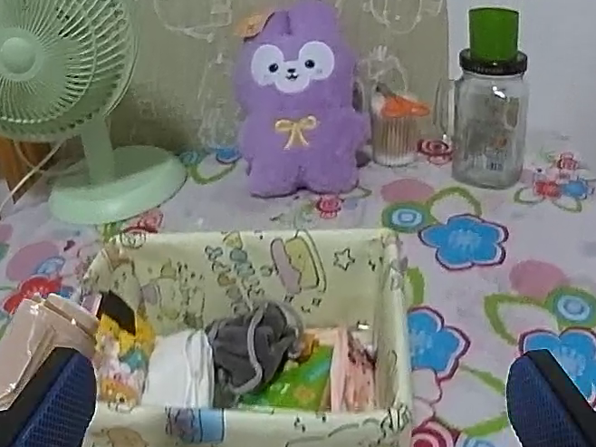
Q: From the green desk fan located at column 34, row 45 to the purple plush toy located at column 302, row 131: what is the 3D move in camera-relative left/right, up/down and forward/back? Report lengths in inches. No need to be exact. Use signs: + is left and up and forward.
A: -9, -3, 5
Q: For grasp planning: is the width of the purple plush toy more than 7 inches? (yes/no)
A: No
